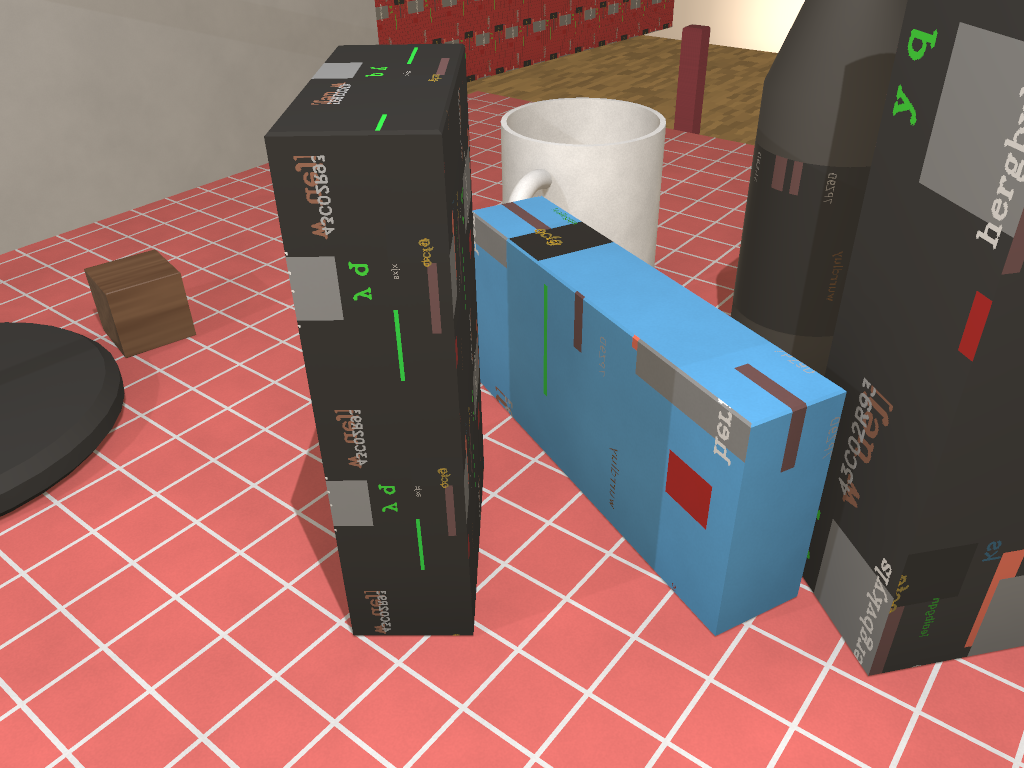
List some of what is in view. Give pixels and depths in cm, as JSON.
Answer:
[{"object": "box", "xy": [656, 408], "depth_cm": 27.7}]

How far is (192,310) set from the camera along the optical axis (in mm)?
481

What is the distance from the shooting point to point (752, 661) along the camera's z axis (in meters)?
0.276

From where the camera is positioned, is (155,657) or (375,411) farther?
(155,657)

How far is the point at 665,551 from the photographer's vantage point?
297mm

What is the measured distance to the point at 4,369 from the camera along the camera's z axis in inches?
15.68

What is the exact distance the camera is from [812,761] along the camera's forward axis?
246mm

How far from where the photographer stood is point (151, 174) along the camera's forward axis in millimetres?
772

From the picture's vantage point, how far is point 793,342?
37.1cm

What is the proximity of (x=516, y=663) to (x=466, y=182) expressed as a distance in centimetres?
15.5

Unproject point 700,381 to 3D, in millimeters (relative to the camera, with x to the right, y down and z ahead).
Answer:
(56, -1, 254)

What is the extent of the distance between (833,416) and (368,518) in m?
0.142

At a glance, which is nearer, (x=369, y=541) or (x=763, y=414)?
(x=763, y=414)

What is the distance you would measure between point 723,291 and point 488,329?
0.170 meters

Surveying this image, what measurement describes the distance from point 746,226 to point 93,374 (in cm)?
30.3

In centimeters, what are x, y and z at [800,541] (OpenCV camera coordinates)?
(9.5, 5.2, 28.0)

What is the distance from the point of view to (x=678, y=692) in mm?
266

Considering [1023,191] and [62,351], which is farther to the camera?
[62,351]
